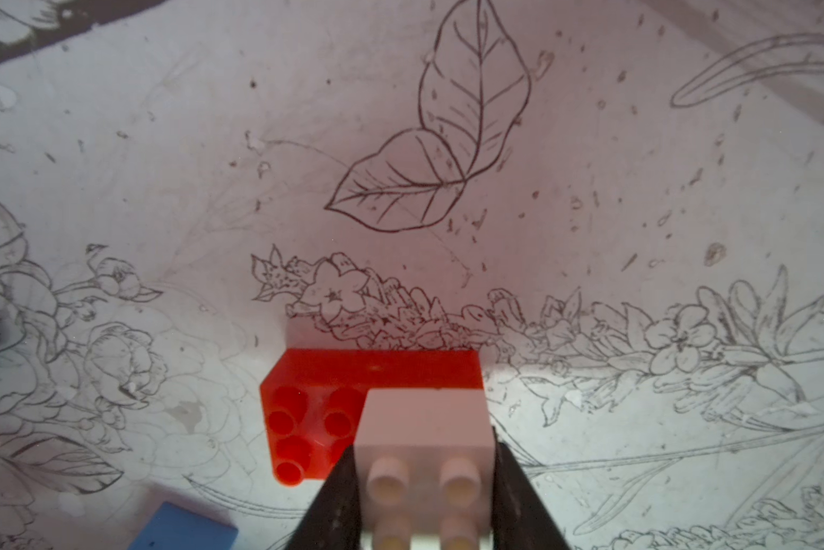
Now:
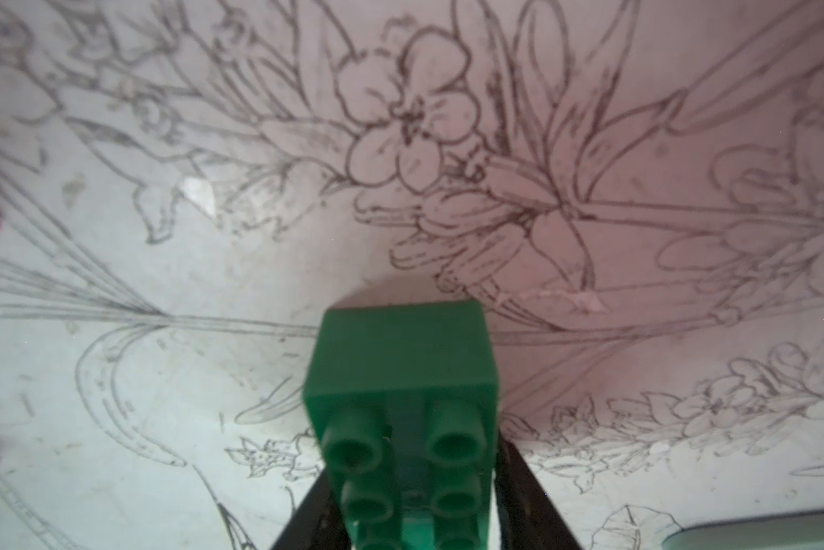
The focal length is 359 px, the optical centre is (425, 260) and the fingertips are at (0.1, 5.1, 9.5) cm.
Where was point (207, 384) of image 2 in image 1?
[560, 507]
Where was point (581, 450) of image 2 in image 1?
out of view
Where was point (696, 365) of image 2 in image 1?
out of view
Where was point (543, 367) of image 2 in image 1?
[785, 458]
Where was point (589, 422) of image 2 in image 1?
out of view
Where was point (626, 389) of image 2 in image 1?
out of view
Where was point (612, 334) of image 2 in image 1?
out of view
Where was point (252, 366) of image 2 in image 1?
[589, 490]
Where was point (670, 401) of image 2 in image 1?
out of view
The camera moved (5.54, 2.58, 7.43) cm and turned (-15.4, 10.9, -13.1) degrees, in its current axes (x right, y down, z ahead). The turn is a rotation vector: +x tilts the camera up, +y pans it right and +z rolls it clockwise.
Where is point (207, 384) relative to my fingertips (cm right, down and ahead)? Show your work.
In image 1: (560, 507)
Lens distortion: small
With the camera's turn undone = (560, 507) rotated by (15.4, -10.9, 13.1) degrees = (435, 391)
Shift in x = 435 - 207 = 228 px
Pixels from centre = 435 - 425 = 10 px
Depth = (focal length * move right - pixels from centre * move ahead) / shift = (359 * 5.54 - 10 * 7.43) / 228 = (1988.86 - 74.3) / 228 = 1914.56 / 228 = 8.4 cm
Right of the camera ≈ -5.1 cm
Down from the camera ≈ 2.7 cm
From the fingertips = (right, down, depth) - fingertips = (-5.1, 2.7, 8.4) - (0.1, 5.1, 9.5) = (-5.2, -2.4, -1.1) cm
Between the fingers? no
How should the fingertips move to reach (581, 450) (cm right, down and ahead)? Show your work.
In image 1: out of view, so can't triangulate
Depth by eye ≈ 9.9 cm
Right of the camera ≈ 4.4 cm
Down from the camera ≈ 4.9 cm
From the fingertips = (right, down, depth) - fingertips = (4.4, 4.9, 9.9) - (0.1, 5.1, 9.5) = (4.3, -0.2, 0.4) cm
Between the fingers? maybe
